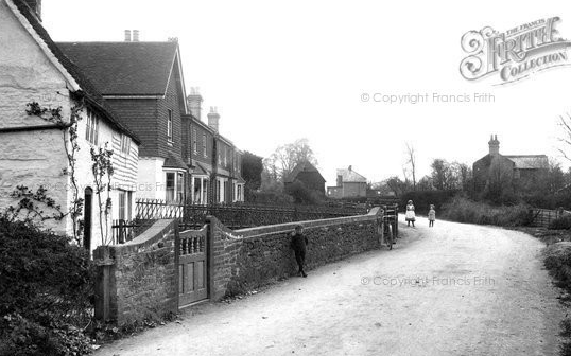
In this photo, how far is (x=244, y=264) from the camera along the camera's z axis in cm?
1164

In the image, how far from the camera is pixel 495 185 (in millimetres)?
49919

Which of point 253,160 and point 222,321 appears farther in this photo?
point 253,160

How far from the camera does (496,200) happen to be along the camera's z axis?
48241mm

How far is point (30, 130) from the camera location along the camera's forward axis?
11445mm

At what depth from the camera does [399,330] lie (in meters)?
8.05

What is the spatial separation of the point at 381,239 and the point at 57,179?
49.5 ft

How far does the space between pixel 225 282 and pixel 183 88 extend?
1970 centimetres

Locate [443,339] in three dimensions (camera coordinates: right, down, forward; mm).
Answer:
(2361, 2425, 7512)

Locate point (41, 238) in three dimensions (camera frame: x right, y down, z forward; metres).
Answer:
(-3.66, 0.92, 7.58)

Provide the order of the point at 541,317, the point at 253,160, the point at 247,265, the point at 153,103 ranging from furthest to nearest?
the point at 253,160 → the point at 153,103 → the point at 247,265 → the point at 541,317

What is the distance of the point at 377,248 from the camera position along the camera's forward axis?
21945 mm

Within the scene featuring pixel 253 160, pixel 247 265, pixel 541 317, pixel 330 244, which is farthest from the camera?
pixel 253 160

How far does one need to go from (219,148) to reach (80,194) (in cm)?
2819

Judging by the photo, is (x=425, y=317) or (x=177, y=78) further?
(x=177, y=78)

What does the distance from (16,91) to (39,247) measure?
5629 millimetres

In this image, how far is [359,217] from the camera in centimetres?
2074

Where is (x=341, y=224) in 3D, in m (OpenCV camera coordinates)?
(2.06, 1.71, 18.64)

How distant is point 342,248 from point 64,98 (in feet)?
36.0

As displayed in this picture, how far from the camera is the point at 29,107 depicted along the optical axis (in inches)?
451

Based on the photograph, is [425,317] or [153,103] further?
[153,103]

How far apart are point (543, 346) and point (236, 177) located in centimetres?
3998

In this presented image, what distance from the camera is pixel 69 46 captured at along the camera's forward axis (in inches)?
1039
